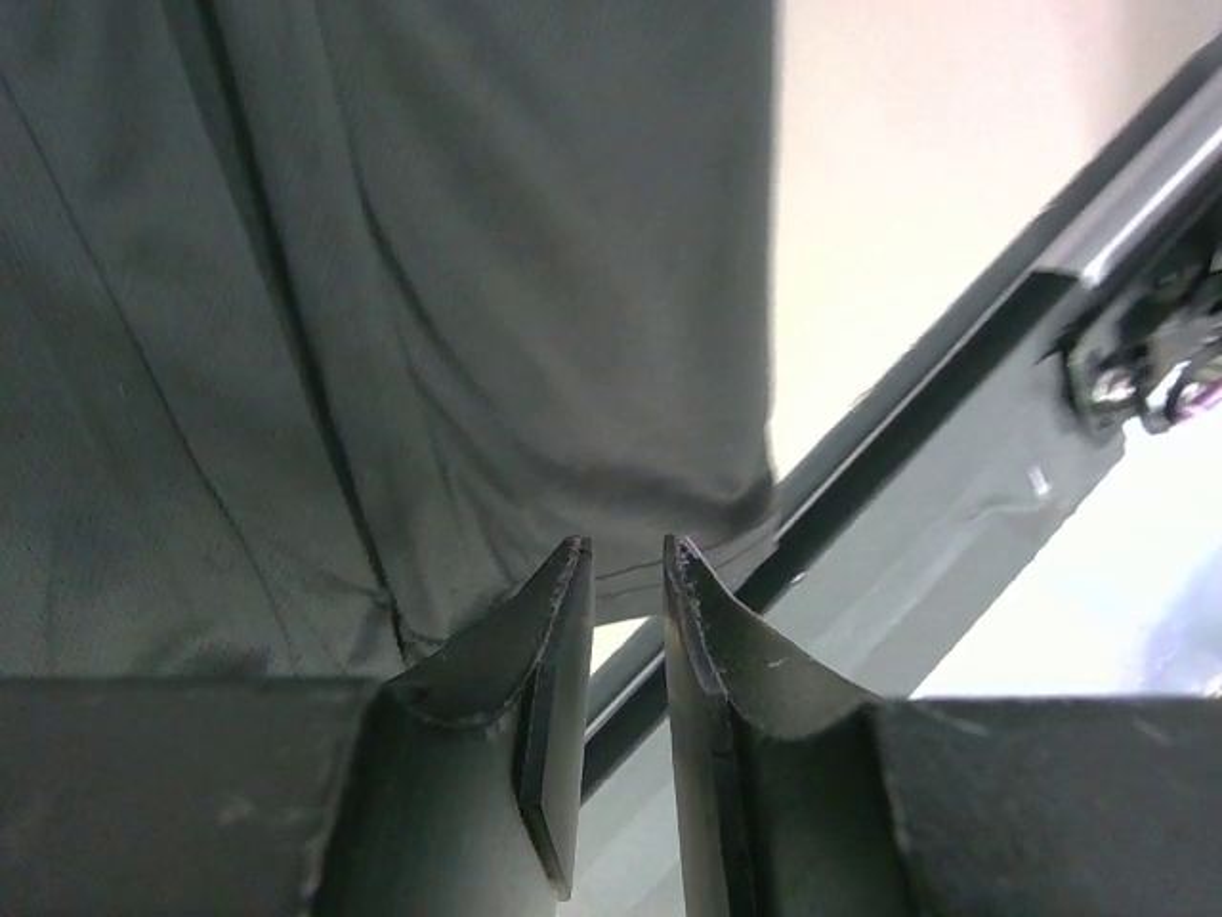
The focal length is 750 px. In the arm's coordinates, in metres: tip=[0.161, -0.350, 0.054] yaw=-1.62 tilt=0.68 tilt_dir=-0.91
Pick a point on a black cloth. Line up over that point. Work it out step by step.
Black cloth: pixel (384, 287)
Where the gripper would land: (531, 469)
Offset right in the picture: about -0.029 m
Offset up in the picture: about 0.049 m
Picture right, in the arm's axes = (cos(yaw), sin(yaw)) = (cos(-1.62), sin(-1.62)) = (-0.049, -0.999)
Picture up, in the arm's axes = (-sin(yaw), cos(yaw)) = (0.999, -0.049)
Move = offset right * picture right + offset up * picture up = -0.029 * (-0.049, -0.999) + 0.049 * (0.999, -0.049) = (0.050, 0.027) m
Target = tip + move = (0.161, -0.350) + (0.050, 0.027) = (0.211, -0.323) m
Distance to move = sqrt(0.050^2 + 0.027^2) = 0.057 m
Already lined up (within 0.02 m)? 0.057 >= 0.02, so no
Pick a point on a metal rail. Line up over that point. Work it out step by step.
Metal rail: pixel (955, 440)
Where the gripper would land: (531, 469)
Offset right in the picture: about 0.163 m
Offset up in the picture: about -0.031 m, ignoring height (the point only appears above the landing spot because of the viewpoint)
Picture right, in the arm's axes = (cos(yaw), sin(yaw)) = (cos(-1.62), sin(-1.62)) = (-0.049, -0.999)
Picture up, in the arm's axes = (-sin(yaw), cos(yaw)) = (0.999, -0.049)
Move = offset right * picture right + offset up * picture up = 0.163 * (-0.049, -0.999) + (-0.031) * (0.999, -0.049) = (-0.039, -0.161) m
Target = tip + move = (0.161, -0.350) + (-0.039, -0.161) = (0.122, -0.511) m
Distance to move = sqrt((-0.039)^2 + (-0.161)^2) = 0.166 m
Already lined up (within 0.02 m)? 0.166 >= 0.02, so no
